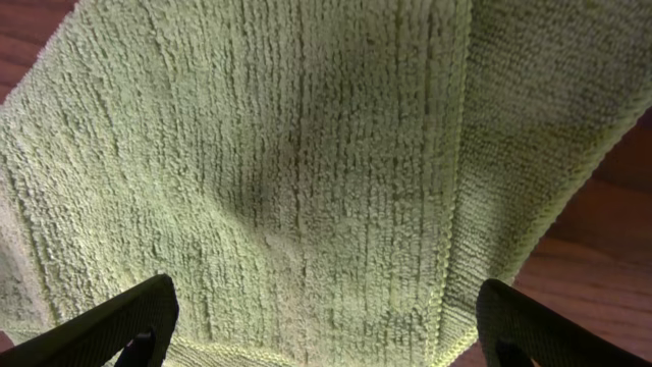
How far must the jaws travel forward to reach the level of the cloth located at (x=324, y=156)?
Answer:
About 3 centimetres.
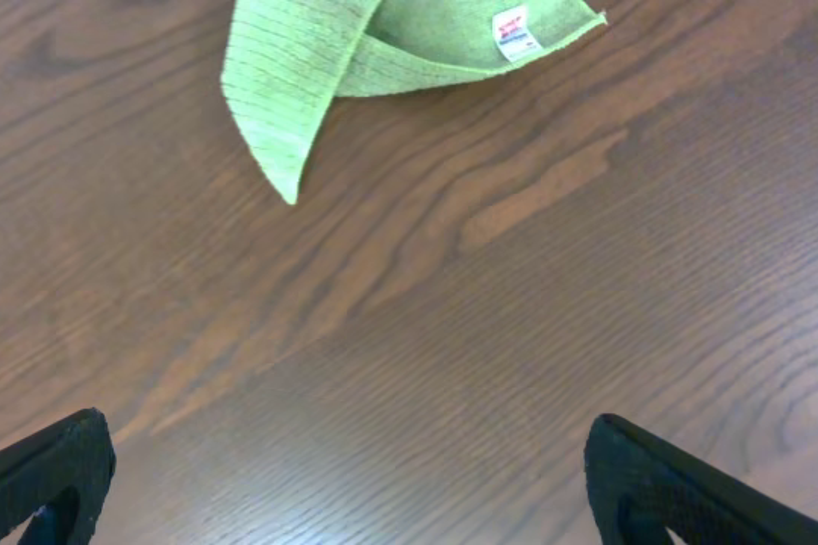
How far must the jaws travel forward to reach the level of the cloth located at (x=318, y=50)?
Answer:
About 25 centimetres.
